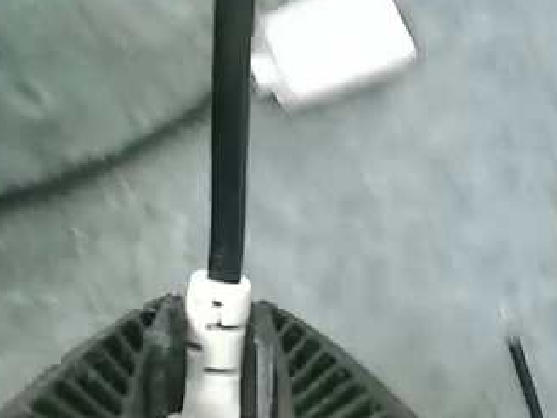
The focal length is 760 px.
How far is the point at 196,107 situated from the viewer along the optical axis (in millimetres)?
269

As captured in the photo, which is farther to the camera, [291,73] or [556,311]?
[556,311]

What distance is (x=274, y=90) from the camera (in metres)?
0.268

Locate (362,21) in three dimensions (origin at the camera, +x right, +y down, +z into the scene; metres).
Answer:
(0.029, -0.066, 0.268)

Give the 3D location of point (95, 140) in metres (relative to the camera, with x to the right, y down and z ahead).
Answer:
(-0.062, -0.023, 0.259)

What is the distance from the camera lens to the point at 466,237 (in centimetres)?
28.4

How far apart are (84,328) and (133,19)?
4.27 inches

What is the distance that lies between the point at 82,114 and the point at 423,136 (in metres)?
0.124

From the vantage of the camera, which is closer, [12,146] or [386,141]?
[12,146]

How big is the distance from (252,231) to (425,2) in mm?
114

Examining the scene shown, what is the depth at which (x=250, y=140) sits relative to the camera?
0.272 metres

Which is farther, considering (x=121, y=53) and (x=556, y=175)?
(x=556, y=175)

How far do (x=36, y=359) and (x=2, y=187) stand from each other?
0.186 feet

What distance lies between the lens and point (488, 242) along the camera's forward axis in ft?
0.938

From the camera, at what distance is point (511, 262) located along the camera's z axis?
0.286 meters

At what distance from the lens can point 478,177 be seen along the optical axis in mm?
289

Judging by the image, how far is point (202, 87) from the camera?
0.271m

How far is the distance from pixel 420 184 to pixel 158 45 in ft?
0.353

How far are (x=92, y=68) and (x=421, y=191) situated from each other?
0.414ft

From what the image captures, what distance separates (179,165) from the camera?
10.40 inches

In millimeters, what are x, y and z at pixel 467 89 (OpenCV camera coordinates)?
(73, -46, 294)
